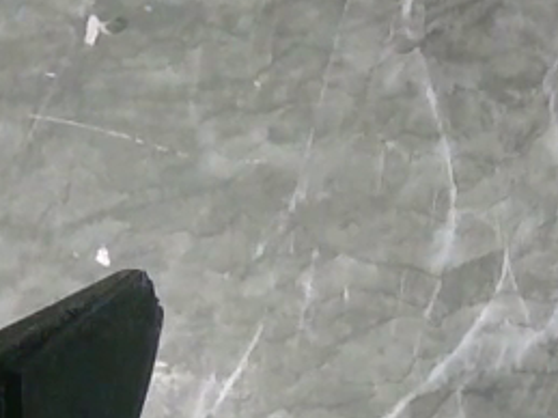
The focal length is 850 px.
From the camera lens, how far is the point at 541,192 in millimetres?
237

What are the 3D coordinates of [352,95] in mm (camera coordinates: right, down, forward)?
(21, -33, 244)

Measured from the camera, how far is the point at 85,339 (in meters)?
0.124

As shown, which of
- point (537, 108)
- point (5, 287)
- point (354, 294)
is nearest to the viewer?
point (537, 108)

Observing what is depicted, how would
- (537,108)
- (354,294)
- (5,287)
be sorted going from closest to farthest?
(537,108) → (354,294) → (5,287)

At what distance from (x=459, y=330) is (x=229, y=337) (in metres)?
0.070

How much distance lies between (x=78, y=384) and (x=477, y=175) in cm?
14.9

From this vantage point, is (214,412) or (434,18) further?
(214,412)

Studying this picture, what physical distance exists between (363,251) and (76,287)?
0.288ft

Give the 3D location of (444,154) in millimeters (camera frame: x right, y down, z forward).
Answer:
(48, -16, 241)

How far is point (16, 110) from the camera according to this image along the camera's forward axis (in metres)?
0.265

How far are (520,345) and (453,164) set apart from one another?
5.8cm

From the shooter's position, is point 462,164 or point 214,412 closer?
point 462,164

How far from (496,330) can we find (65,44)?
0.496 ft

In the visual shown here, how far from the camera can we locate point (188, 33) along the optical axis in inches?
9.86

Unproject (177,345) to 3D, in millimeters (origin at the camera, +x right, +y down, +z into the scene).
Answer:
(-30, 41, 268)

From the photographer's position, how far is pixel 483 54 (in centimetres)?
23.4

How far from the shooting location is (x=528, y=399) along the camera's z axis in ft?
0.817

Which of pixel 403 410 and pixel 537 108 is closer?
pixel 537 108

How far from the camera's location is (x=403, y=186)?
24.5 cm

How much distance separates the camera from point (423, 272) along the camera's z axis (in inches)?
9.79

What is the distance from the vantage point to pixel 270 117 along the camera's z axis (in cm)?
25.0

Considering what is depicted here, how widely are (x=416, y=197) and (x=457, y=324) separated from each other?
0.132ft
